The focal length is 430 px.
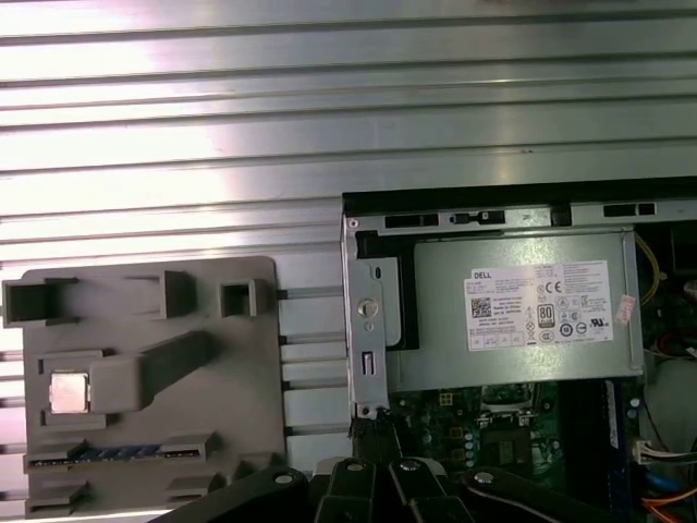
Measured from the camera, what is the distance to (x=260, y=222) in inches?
15.04

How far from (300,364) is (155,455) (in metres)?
0.136

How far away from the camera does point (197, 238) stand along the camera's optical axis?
1.248 feet

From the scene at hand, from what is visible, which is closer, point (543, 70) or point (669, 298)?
point (669, 298)

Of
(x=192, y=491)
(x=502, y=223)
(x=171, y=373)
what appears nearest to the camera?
(x=502, y=223)

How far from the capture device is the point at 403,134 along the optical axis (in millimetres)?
387

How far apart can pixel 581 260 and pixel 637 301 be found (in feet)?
0.123

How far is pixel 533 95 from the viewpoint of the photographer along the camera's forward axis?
1.285ft

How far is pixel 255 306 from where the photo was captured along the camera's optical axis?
335mm

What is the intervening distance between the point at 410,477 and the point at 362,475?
0.47 inches

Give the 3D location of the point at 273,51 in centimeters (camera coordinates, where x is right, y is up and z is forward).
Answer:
(-6.8, 19.5, 38.7)

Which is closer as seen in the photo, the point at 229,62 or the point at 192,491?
the point at 192,491

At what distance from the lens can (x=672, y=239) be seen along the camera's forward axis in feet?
0.751

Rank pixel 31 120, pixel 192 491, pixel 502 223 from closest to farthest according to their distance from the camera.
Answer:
pixel 502 223, pixel 192 491, pixel 31 120

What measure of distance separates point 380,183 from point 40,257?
309 millimetres

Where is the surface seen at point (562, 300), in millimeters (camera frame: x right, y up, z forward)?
(112, -17, 225)

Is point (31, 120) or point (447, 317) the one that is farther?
point (31, 120)

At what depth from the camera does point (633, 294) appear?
0.226 m

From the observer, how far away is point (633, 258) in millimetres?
226

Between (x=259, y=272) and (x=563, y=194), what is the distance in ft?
0.818

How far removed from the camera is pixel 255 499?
0.094 meters

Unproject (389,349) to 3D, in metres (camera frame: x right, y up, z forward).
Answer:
(0.020, -0.040, 0.212)

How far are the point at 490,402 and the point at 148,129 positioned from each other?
0.382m
